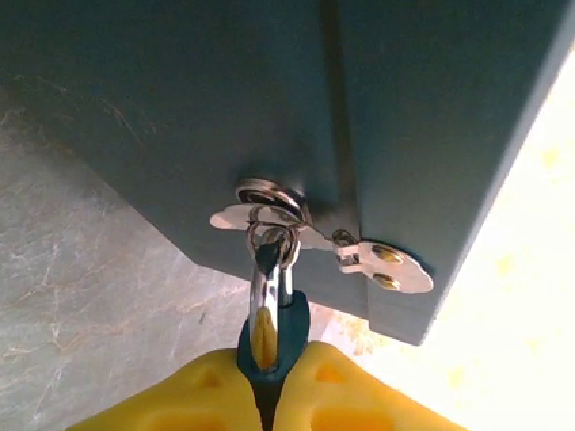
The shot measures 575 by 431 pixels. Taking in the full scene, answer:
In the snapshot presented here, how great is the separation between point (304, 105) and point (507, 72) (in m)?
0.024

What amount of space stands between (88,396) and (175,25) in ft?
0.546

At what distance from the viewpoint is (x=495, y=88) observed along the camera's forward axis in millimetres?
50

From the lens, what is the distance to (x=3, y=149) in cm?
11.1

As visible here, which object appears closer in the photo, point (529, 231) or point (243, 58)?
point (243, 58)

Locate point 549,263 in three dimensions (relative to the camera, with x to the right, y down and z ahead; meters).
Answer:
(0.301, 0.055, 0.631)

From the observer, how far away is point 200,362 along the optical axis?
8.7cm

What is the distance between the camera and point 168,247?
0.196 m

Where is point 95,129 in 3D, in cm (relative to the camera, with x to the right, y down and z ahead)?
(-3.4, -1.5, 9.3)

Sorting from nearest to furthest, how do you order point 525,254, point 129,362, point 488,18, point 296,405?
point 488,18 < point 296,405 < point 129,362 < point 525,254

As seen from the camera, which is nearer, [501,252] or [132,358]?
[132,358]

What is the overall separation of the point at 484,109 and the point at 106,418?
59 millimetres

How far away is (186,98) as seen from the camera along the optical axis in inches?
2.84

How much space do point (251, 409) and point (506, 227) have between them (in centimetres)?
63.6

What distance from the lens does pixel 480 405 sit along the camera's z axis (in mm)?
618

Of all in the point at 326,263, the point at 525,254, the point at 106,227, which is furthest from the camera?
the point at 525,254

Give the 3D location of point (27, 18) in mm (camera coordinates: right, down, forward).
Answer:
(-35, -26, 68)

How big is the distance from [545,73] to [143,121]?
0.058m

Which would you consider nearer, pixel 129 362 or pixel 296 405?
pixel 296 405

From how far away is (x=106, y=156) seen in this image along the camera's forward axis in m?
0.103

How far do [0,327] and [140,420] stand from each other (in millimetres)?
84

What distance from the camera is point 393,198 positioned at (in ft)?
0.251

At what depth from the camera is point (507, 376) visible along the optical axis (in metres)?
0.618
